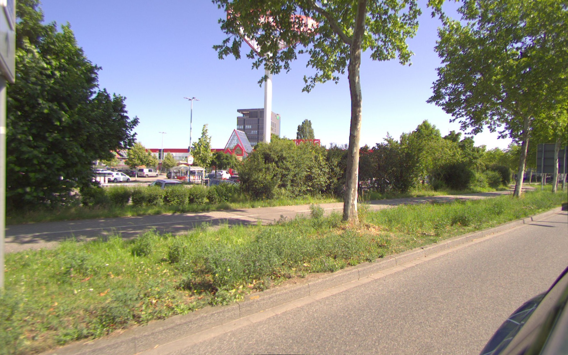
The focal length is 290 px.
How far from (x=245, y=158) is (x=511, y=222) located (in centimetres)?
1045

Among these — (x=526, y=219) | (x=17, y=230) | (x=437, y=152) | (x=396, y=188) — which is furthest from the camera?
(x=437, y=152)

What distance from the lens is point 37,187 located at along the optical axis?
953cm

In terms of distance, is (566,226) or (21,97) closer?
(21,97)

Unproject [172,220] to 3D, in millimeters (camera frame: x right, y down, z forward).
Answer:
(-3219, 1325, 8768)

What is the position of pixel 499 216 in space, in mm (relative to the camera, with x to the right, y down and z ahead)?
(6913, 1287, 9239)

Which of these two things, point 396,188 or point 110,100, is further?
point 396,188

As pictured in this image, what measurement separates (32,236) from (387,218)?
846cm

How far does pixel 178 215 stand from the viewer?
32.1ft

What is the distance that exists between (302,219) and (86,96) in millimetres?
7910

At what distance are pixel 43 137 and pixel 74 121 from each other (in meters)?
1.39

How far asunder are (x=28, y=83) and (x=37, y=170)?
2.38 metres

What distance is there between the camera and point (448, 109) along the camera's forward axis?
18.1 m

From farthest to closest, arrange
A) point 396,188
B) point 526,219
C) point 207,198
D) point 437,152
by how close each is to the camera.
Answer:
point 437,152
point 396,188
point 207,198
point 526,219

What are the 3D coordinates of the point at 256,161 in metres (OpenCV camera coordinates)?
(-1.18, -0.60, 14.33)

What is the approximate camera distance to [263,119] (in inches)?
1483

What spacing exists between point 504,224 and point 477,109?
1230cm

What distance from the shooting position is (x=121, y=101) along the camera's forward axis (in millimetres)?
12152

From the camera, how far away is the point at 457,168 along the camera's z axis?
30.4 metres

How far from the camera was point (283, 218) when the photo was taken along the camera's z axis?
28.6ft

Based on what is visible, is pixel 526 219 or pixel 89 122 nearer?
pixel 89 122

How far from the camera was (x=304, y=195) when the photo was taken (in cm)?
1556

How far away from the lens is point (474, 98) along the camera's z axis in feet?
59.6
